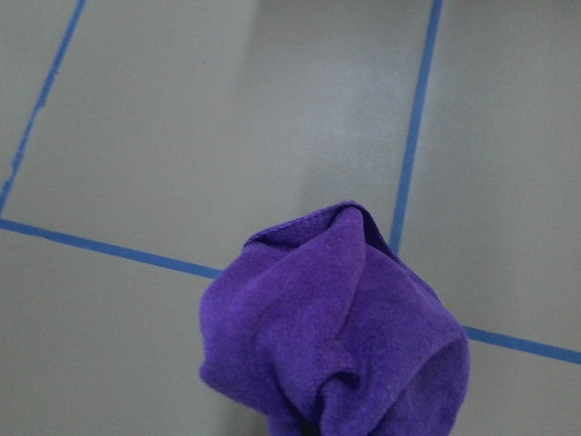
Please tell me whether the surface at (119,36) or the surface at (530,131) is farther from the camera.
The surface at (119,36)
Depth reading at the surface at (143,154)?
About 434mm
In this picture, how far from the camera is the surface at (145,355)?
About 384mm
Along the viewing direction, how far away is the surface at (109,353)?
About 388mm
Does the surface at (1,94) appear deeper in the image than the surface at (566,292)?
Yes
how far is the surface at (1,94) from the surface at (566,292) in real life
About 610mm
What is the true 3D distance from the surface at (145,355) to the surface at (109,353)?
About 35mm
